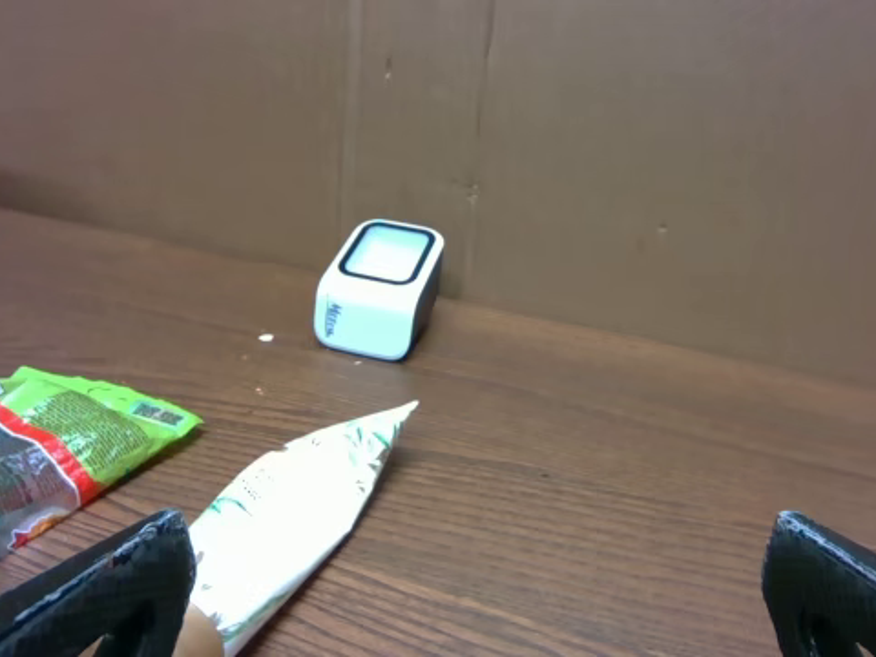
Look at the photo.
Prompt: Which way should the camera pan to bring the white tube to the centre of the view, right or left?
Response: left

Prompt: From the wrist camera's view, if the gripper slides right, is it moving away from or toward the white tube?
Response: away from

Prompt: In the camera image, with column numbers increasing leftward, does the green packet near (x=35, y=437) have a smaller or larger column number than the gripper?
Response: larger

Prompt: Would a small rightward step of the gripper, as seen by the wrist camera, shrink its side-to-side gap to the green packet near (x=35, y=437)?
Response: no

